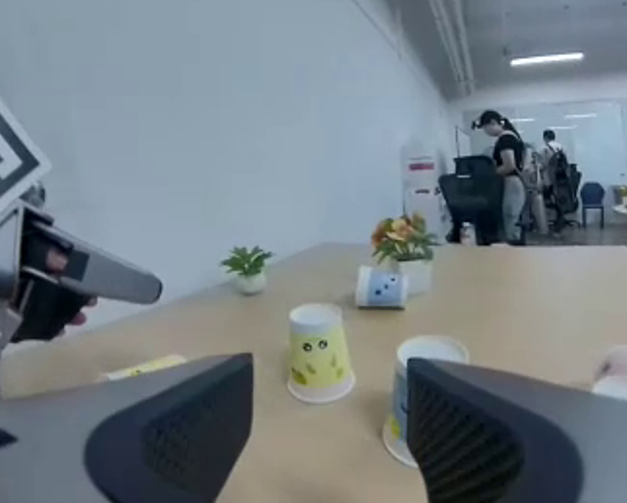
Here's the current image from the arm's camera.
What's the distance from my viewpoint to point (x=316, y=318)? [inches]
Answer:
approx. 11.7 inches
How far is point (x=376, y=361) from where the picture was taken? [inches]
Answer:
approx. 13.8 inches
Judging from the image, how far is point (x=376, y=361) from point (x=316, y=318)? [inches]
Answer:
approx. 4.5 inches
